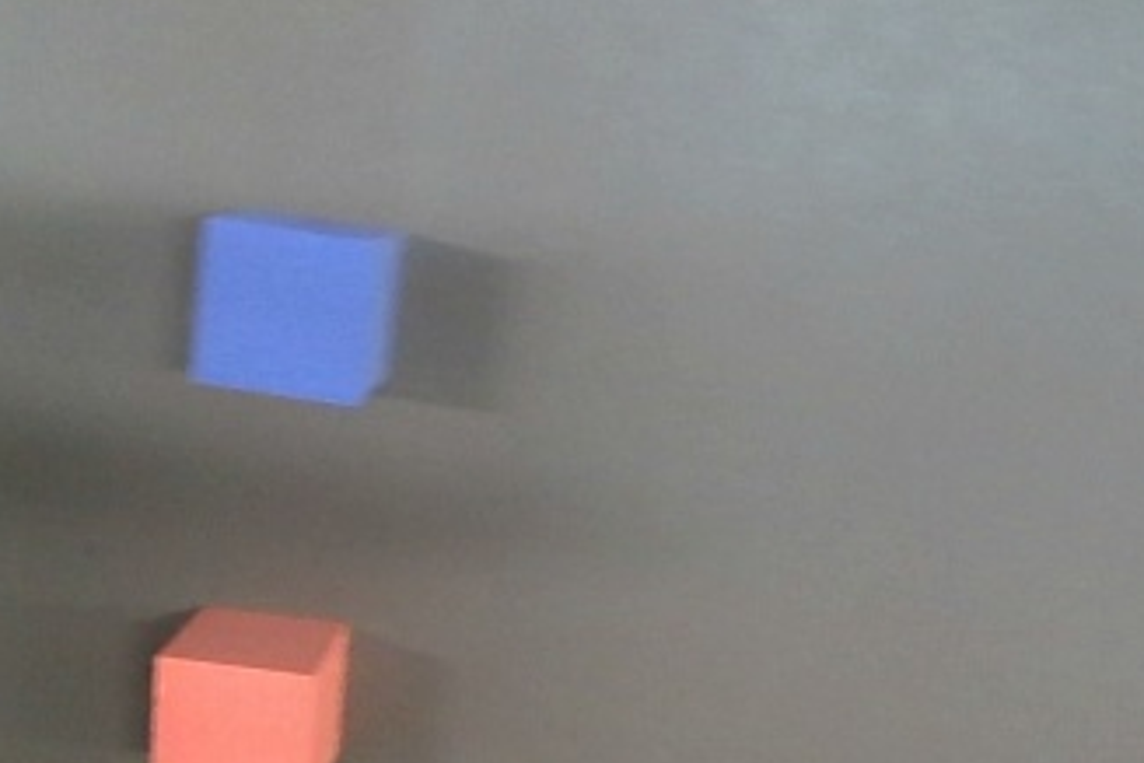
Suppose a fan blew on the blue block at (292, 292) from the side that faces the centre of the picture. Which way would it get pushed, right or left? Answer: left
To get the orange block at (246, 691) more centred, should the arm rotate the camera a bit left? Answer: yes
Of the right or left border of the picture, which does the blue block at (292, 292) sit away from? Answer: right
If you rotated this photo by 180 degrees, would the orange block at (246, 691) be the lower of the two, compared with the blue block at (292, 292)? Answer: no
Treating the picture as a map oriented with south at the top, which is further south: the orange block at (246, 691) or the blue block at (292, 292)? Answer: the blue block
